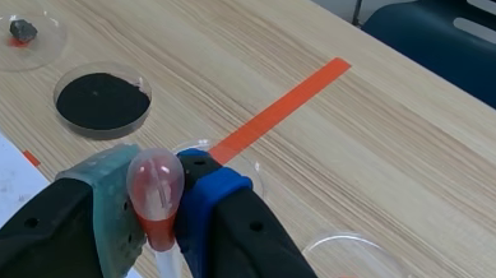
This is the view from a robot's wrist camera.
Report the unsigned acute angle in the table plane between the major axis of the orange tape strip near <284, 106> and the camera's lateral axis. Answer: 48°.
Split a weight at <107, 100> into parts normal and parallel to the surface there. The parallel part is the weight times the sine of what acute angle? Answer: 5°.
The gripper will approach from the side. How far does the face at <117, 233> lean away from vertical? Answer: 13°.
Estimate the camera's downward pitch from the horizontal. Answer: 49°.
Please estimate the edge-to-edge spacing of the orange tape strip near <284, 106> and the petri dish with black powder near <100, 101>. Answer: 6.5 cm.
